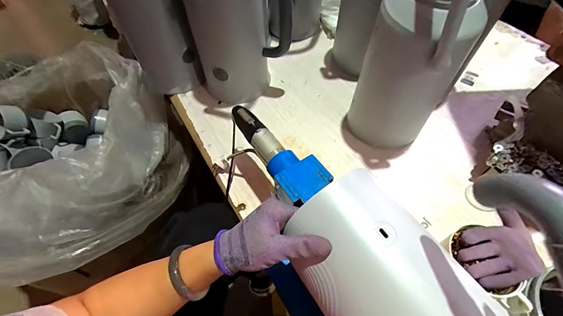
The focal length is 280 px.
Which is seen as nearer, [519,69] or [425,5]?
[425,5]

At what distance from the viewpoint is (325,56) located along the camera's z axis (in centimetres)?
80.4

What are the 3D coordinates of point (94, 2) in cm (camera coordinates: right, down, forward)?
(-95.5, -79.4, 142.8)

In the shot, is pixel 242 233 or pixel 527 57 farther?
pixel 527 57

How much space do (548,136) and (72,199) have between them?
3.208 ft

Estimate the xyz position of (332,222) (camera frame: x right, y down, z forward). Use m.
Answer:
(0.054, 0.068, 0.296)

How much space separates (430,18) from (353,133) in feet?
0.982

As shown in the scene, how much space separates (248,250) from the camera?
0.996 ft

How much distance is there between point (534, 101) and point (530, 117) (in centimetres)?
4.1

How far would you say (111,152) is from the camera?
63.8 cm

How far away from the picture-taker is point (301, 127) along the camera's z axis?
671 millimetres

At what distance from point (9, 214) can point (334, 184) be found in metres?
0.693

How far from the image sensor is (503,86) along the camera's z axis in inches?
28.98

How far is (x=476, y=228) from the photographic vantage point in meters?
0.444

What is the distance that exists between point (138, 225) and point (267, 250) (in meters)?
0.547

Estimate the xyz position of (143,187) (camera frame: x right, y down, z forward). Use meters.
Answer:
(-0.344, 0.073, 0.698)

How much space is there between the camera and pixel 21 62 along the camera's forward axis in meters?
1.021

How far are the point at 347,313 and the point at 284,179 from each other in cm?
18.2

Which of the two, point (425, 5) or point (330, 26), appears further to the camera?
point (330, 26)

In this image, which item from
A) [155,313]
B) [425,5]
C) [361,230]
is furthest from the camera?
[425,5]

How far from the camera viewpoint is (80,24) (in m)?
1.924

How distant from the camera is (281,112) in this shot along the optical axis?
68.9cm

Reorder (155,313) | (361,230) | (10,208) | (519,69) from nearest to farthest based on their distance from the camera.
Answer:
(361,230) < (155,313) < (10,208) < (519,69)
